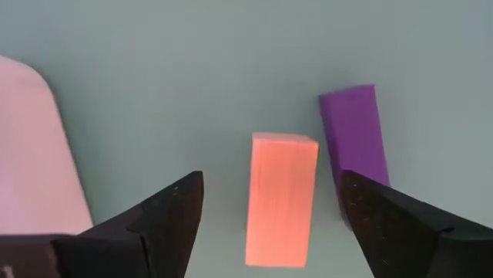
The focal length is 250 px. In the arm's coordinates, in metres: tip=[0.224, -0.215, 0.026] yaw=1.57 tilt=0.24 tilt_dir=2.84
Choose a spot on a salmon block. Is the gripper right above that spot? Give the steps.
Salmon block: at (281, 198)
Going straight down, the gripper lands at: (271, 185)
Offset right in the picture ≈ 0.004 m
Offset up in the picture ≈ -0.004 m
Picture right, in the arm's axes = (cos(yaw), sin(yaw)) = (cos(1.57), sin(1.57)) = (0.001, 1.000)
Picture up, in the arm's axes = (-sin(yaw), cos(yaw)) = (-1.000, 0.001)
Move = offset right × picture right + offset up × picture up = 0.004 × (0.001, 1.000) + (-0.004) × (-1.000, 0.001) = (0.004, 0.004) m
Target = tip + move = (0.224, -0.215) + (0.004, 0.004) = (0.228, -0.211) m
Distance to move = √(0.004² + 0.004²) = 0.006 m
Lined up (within 0.02 m)? 0.006 < 0.02, so yes
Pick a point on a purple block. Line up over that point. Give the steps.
Purple block: at (357, 147)
Going straight down, the gripper lands at: (271, 185)
Offset right in the picture ≈ 0.042 m
Offset up in the picture ≈ 0.016 m
Picture right, in the arm's axes = (cos(yaw), sin(yaw)) = (cos(1.57), sin(1.57)) = (0.001, 1.000)
Picture up, in the arm's axes = (-sin(yaw), cos(yaw)) = (-1.000, 0.001)
Move = offset right × picture right + offset up × picture up = 0.042 × (0.001, 1.000) + 0.016 × (-1.000, 0.001) = (-0.016, 0.042) m
Target = tip + move = (0.224, -0.215) + (-0.016, 0.042) = (0.208, -0.173) m
Distance to move = √((-0.016)² + 0.042²) = 0.045 m
Lined up to begin with (within 0.02 m)? 0.045 ≥ 0.02, so no
